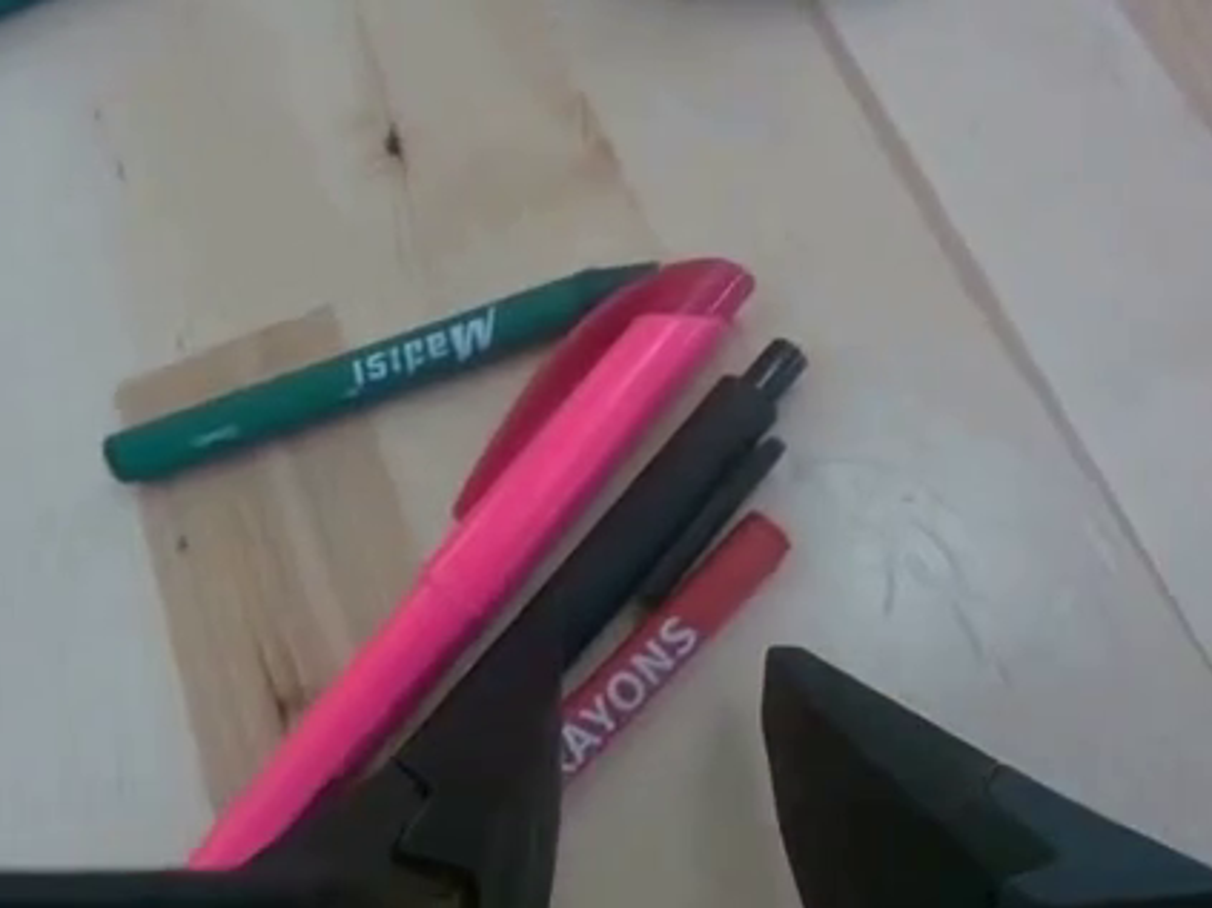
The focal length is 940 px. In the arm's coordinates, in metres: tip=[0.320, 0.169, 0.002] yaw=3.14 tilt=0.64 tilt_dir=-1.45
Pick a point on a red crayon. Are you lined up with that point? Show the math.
Red crayon: at (666, 665)
Going straight down, the gripper lands at: (665, 690)
Error right in the picture ≈ 0.001 m
Error up in the picture ≈ 0.003 m
Picture right, in the arm's axes = (cos(yaw), sin(yaw)) = (cos(3.14), sin(3.14)) = (-1.000, 0.002)
Picture up, in the arm's axes = (-sin(yaw), cos(yaw)) = (-0.002, -1.000)
Move = error right * picture right + error up * picture up = 0.001 * (-1.000, 0.002) + 0.003 * (-0.002, -1.000) = (-0.001, -0.003) m
Goal = tip + move = (0.320, 0.169) + (-0.001, -0.003) = (0.319, 0.166) m
Length of the move = sqrt((-0.001)^2 + (-0.003)^2) = 0.003 m
Lined up (within 0.02 m)? 0.003 < 0.02, so yes
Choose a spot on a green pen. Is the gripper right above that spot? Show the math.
Green pen: at (373, 373)
Going straight down, the gripper lands at: (665, 690)
Error right in the picture ≈ -0.042 m
Error up in the picture ≈ 0.047 m
Picture right, in the arm's axes = (cos(yaw), sin(yaw)) = (cos(3.14), sin(3.14)) = (-1.000, 0.002)
Picture up, in the arm's axes = (-sin(yaw), cos(yaw)) = (-0.002, -1.000)
Move = error right * picture right + error up * picture up = -0.042 * (-1.000, 0.002) + 0.047 * (-0.002, -1.000) = (0.042, -0.047) m
Goal = tip + move = (0.320, 0.169) + (0.042, -0.047) = (0.362, 0.122) m
Length of the move = sqrt(0.042^2 + (-0.047)^2) = 0.063 m
Lined up (within 0.02 m)? 0.063 >= 0.02, so no
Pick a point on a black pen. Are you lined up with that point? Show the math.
Black pen: at (666, 514)
Going straight down, the gripper lands at: (665, 690)
Error right in the picture ≈ 0.001 m
Error up in the picture ≈ 0.024 m
Picture right, in the arm's axes = (cos(yaw), sin(yaw)) = (cos(3.14), sin(3.14)) = (-1.000, 0.002)
Picture up, in the arm's axes = (-sin(yaw), cos(yaw)) = (-0.002, -1.000)
Move = error right * picture right + error up * picture up = 0.001 * (-1.000, 0.002) + 0.024 * (-0.002, -1.000) = (-0.001, -0.024) m
Goal = tip + move = (0.320, 0.169) + (-0.001, -0.024) = (0.319, 0.145) m
Length of the move = sqrt((-0.001)^2 + (-0.024)^2) = 0.024 m
Lined up (within 0.02 m)? 0.024 >= 0.02, so no
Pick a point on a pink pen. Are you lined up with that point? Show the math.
Pink pen: at (488, 545)
Going straight down, the gripper lands at: (665, 690)
Error right in the picture ≈ -0.023 m
Error up in the picture ≈ 0.020 m
Picture right, in the arm's axes = (cos(yaw), sin(yaw)) = (cos(3.14), sin(3.14)) = (-1.000, 0.002)
Picture up, in the arm's axes = (-sin(yaw), cos(yaw)) = (-0.002, -1.000)
Move = error right * picture right + error up * picture up = -0.023 * (-1.000, 0.002) + 0.020 * (-0.002, -1.000) = (0.023, -0.020) m
Goal = tip + move = (0.320, 0.169) + (0.023, -0.020) = (0.343, 0.149) m
Length of the move = sqrt(0.023^2 + (-0.020)^2) = 0.030 m
Lined up (within 0.02 m)? 0.030 >= 0.02, so no
